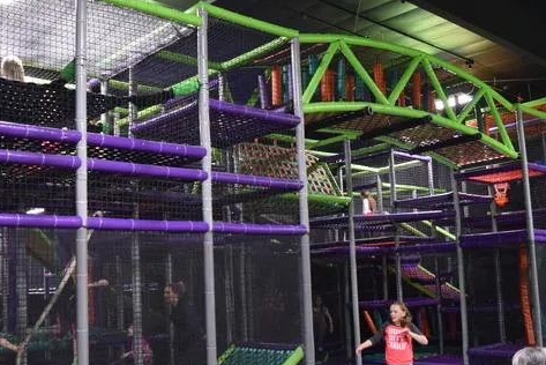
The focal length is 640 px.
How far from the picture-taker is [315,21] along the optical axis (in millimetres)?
10976

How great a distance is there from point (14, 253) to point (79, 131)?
116 cm

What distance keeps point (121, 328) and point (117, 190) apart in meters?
1.24

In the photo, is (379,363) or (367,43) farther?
(379,363)

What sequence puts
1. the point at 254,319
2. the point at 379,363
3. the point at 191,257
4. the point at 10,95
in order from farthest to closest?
the point at 379,363
the point at 254,319
the point at 191,257
the point at 10,95

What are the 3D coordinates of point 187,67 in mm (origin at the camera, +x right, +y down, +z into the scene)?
(-934, -1251, 6991)

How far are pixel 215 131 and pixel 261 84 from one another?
3.25ft

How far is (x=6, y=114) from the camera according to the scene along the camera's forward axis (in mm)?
4721

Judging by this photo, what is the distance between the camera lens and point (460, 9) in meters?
9.73

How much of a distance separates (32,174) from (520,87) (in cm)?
1234

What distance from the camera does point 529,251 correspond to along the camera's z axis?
9687 millimetres

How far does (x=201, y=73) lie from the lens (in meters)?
5.76

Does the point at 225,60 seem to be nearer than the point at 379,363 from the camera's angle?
Yes

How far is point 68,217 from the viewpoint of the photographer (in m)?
4.58

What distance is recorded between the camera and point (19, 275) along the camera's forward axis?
481 cm

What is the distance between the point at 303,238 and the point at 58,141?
262cm

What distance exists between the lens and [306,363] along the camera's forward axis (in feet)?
20.1

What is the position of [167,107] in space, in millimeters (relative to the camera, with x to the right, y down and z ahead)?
(-1061, -750, 6441)

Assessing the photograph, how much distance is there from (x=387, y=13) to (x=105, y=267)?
7471mm

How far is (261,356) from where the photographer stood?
20.8ft

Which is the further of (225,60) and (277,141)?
(277,141)

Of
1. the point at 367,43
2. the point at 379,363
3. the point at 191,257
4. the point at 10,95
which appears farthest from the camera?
the point at 379,363

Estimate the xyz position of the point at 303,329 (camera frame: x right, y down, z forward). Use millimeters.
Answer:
(287, 1422, 6201)
